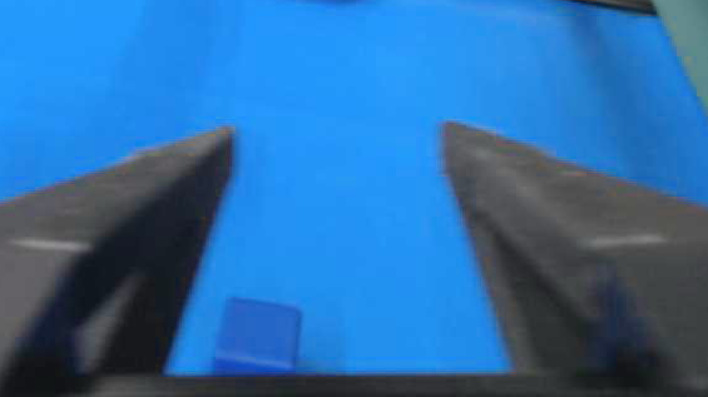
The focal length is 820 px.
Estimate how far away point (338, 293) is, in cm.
48.5
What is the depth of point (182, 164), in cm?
12.6
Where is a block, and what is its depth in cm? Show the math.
Pixel: (256, 338)
Edges: (218, 335), (300, 340)
Span in the image = √((300 − 218)² + (340 − 335)²) = 82 px
True span ≈ 3.9 cm
Depth = focal length × true span / span in the image = 820 × 3.9 / 82 = 39.0 cm
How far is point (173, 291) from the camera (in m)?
0.127
